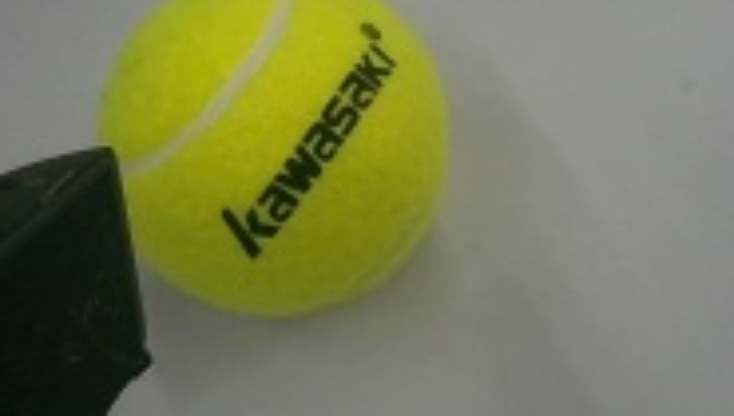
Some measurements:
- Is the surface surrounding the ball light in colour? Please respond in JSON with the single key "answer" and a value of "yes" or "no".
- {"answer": "yes"}
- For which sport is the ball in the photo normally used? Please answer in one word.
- Tennis
- how far the surface at [351, 307] from the ball at [271, 140]
Give it in m. Roughly is fine.
- 0.06 m
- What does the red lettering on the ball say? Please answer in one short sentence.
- The lettering is black rather than red, and it reads "Kawasaki".
- From this vantage point, how far off is the surface at [192, 120] in m? Roughly is fine.
- 0.14 m
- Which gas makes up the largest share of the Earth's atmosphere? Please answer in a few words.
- Nitrogen gas
- Give the depth of the ball at [271, 140] relative to the camera. Give it in m. Roughly is fine.
- 0.14 m
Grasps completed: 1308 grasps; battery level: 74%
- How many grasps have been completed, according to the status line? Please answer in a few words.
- 1308 grasps
- how far away is the surface at [192, 120] from the surface at [196, 366]
Give it in m. Roughly is fine.
- 0.06 m
